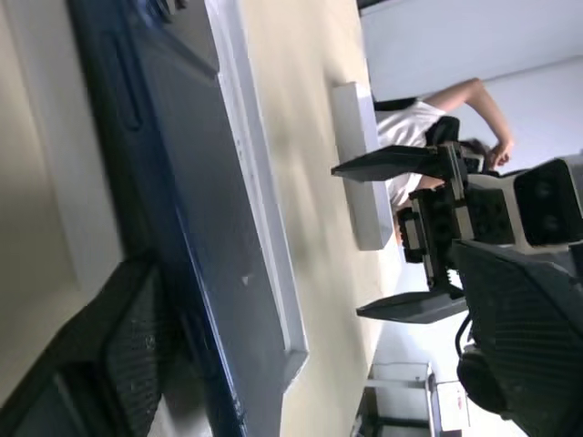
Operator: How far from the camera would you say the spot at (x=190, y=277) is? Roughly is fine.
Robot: Approx. 8 cm
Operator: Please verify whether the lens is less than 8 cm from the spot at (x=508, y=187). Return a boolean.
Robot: False
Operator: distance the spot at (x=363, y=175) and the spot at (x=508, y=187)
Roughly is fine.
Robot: Approx. 8 cm
